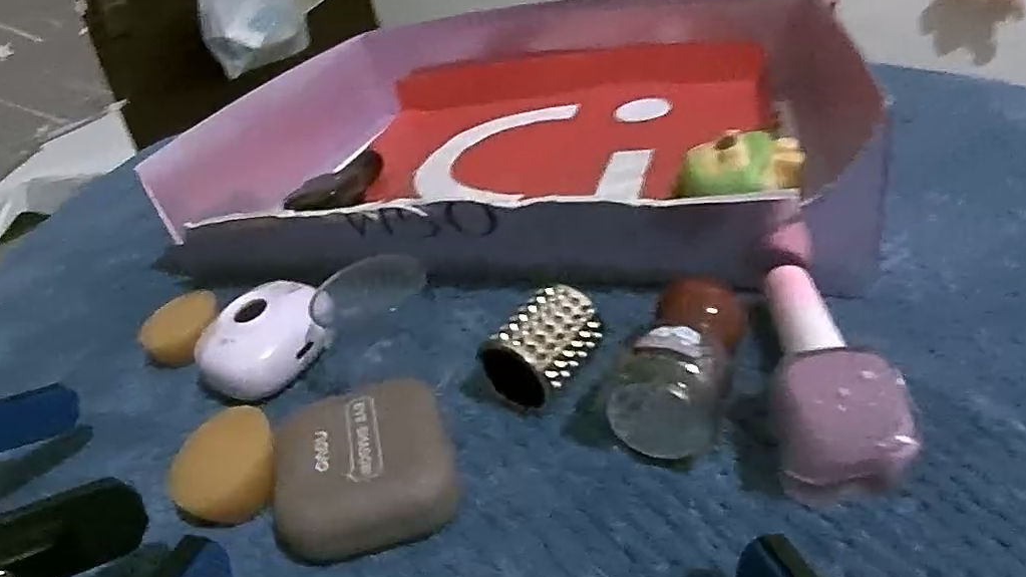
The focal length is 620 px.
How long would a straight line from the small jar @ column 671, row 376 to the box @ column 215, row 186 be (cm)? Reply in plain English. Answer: The Euclidean distance from the small jar @ column 671, row 376 to the box @ column 215, row 186 measures 27.3 cm.
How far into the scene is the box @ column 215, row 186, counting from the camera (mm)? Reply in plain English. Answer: Relative to the camera, the box @ column 215, row 186 sits at a depth of 305 mm.
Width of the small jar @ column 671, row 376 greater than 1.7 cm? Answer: yes
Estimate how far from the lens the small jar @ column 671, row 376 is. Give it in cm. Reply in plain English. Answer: Seen from the camera, the small jar @ column 671, row 376 lies at a depth of 13.6 cm.
